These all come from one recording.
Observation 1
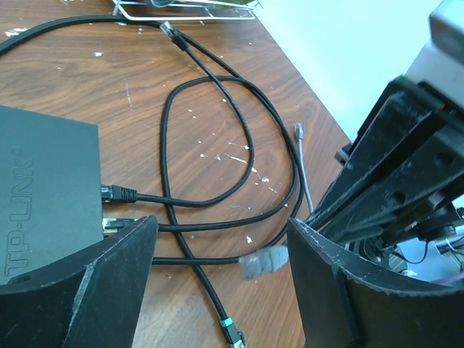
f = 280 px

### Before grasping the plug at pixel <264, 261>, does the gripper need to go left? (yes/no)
no

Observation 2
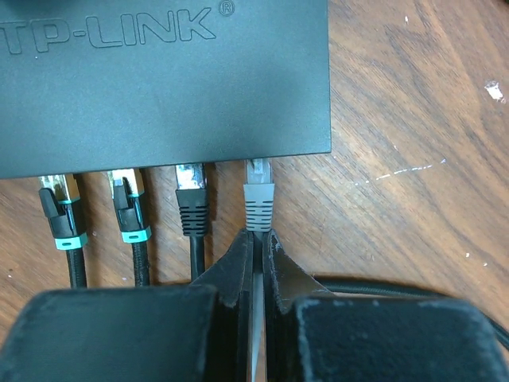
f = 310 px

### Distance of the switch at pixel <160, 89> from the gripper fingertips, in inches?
3 in

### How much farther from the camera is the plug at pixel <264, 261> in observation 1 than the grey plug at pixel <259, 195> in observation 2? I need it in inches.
1 in

